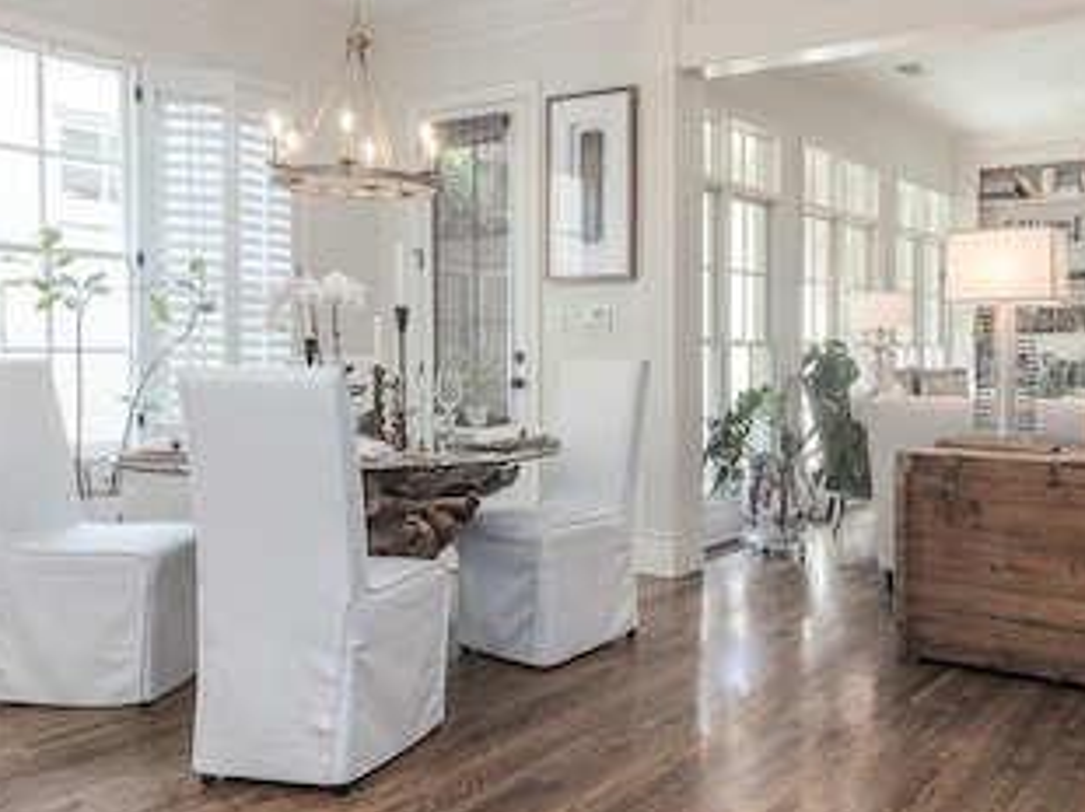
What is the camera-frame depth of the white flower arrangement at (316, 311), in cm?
329.2
